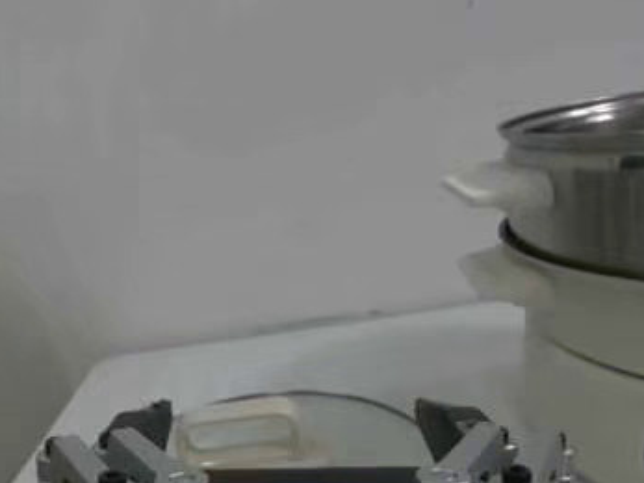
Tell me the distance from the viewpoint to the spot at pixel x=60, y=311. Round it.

72 cm or so.

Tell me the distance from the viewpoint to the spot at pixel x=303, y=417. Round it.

52 cm or so.

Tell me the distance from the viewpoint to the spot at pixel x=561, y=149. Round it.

35 cm or so.

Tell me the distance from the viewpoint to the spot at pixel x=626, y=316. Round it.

33 cm or so.

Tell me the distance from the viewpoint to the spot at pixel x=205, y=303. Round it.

72 cm or so.

